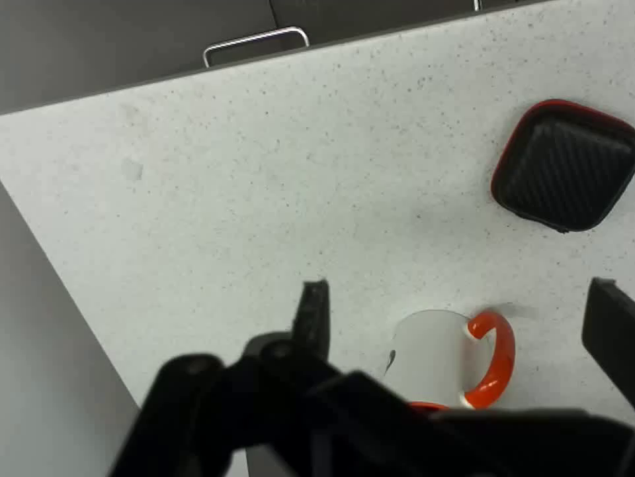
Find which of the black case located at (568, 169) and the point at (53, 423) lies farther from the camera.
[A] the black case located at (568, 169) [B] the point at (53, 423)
B
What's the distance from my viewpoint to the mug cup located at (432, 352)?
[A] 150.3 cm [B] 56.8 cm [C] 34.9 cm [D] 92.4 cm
C
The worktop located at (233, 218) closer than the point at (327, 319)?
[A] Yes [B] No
B
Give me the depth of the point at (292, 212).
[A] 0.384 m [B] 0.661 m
A
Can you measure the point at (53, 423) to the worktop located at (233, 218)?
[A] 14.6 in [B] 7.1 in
A
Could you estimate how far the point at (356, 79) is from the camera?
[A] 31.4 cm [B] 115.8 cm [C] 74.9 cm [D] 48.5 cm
A
